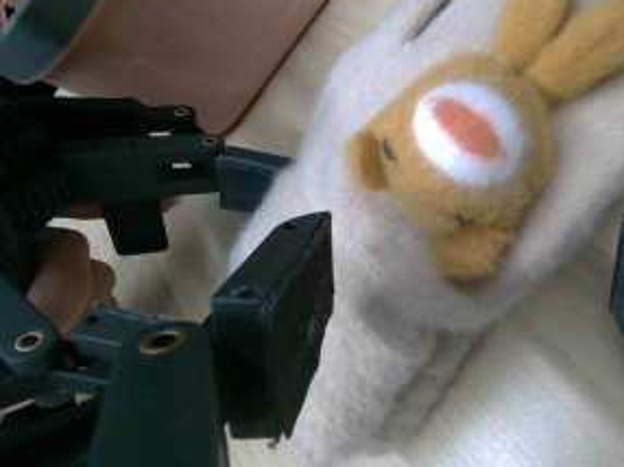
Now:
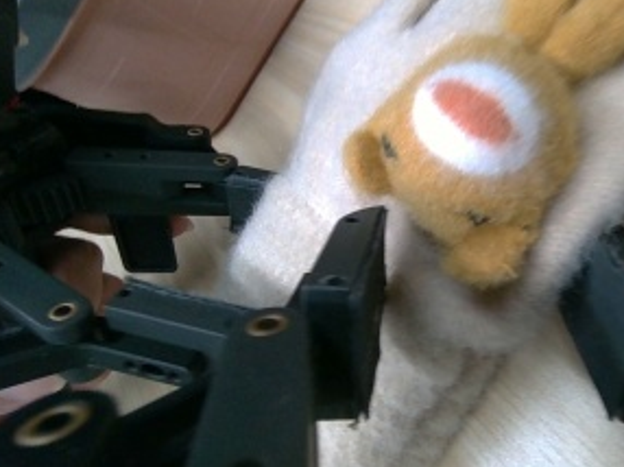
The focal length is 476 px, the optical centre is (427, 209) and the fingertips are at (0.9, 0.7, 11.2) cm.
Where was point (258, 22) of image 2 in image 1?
[277, 24]
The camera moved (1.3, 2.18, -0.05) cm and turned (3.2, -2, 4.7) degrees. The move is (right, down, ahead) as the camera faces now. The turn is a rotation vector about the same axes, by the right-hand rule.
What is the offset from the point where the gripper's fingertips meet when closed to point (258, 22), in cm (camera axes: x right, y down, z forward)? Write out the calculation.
Same point in image 1: (277, 24)
Lens distortion: small
With the camera's turn undone = (277, 24) rotated by (-3.2, 2, -4.7) degrees = (285, 67)
Shift in y = 67 - 22 = 45 px
Pixels from centre = 67 - 209 = -142 px
Depth = (focal length * move down - pixels from centre * move ahead) / shift = (476 * 2.18 - (-142) * (-0.05)) / 45 = (1037.68 - 7.1) / 45 = 1030.58 / 45 = 22.9 cm
Right of the camera = (x - centre x) * depth / focal length = (258 - 427) * 22.9 / 476 = -8.1 cm
Down from the camera = (y - centre y) * depth / focal length = (22 - 209) * 22.9 / 476 = -9.0 cm
From the fingertips = (right, down, depth) - fingertips = (-8.1, -9.0, 22.9) - (0.9, 0.7, 11.2) = (-9.0, -9.7, 11.7) cm
Between the fingers? no
